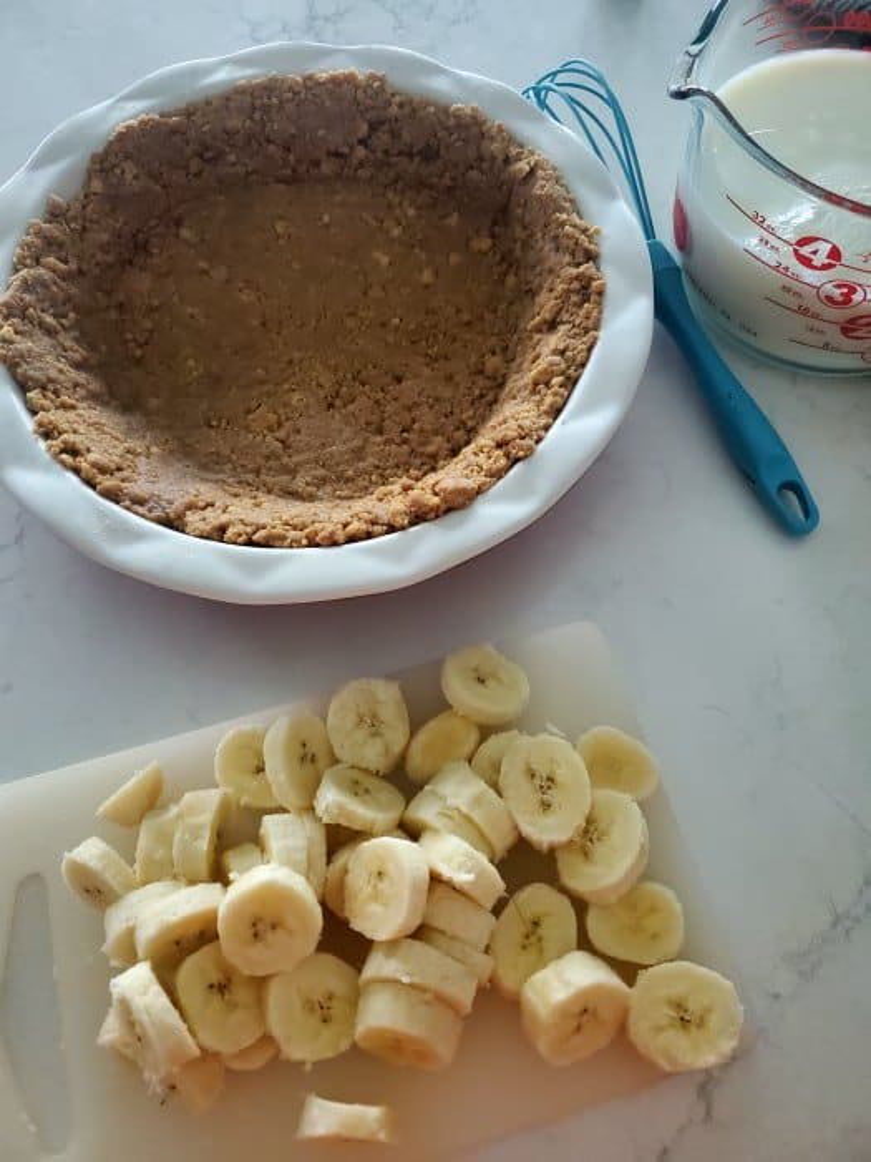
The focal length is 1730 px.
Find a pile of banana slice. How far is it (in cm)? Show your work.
Location: (397, 895)
Endpoints: (73, 890), (671, 890)
Size in pixels = 671 − 73 = 598 px
Actual size ≈ 20.0 cm
Depth = focal length × actual size ÷ size in pixels = 1730 × 20.0 ÷ 598 = 57.9 cm
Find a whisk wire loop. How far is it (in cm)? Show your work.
Location: (591, 125)
Endpoints: (556, 68), (654, 236)
Size in pixels = √((654 − 556)² + (236 − 68)²) = 194 px
Actual size ≈ 8.6 cm
Depth = focal length × actual size ÷ size in pixels = 1730 × 8.6 ÷ 194 = 76.7 cm
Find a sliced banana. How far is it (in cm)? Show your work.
Location: (150, 1025)
Endpoints: (126, 970), (171, 1074)
Size in pixels = √((171 − 126)² + (1074 − 970)²) = 113 px
Actual size ≈ 3.6 cm
Depth = focal length × actual size ÷ size in pixels = 1730 × 3.6 ÷ 113 = 55.1 cm
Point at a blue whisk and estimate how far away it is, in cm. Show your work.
Location: (672, 302)
Endpoints: (563, 67), (802, 535)
Size in pixels = √((802 − 563)² + (535 − 67)²) = 525 px
Actual size ≈ 21.0 cm
Depth = focal length × actual size ÷ size in pixels = 1730 × 21.0 ÷ 525 = 69.2 cm
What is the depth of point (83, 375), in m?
0.660
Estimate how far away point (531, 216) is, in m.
0.679
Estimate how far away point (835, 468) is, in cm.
68.7
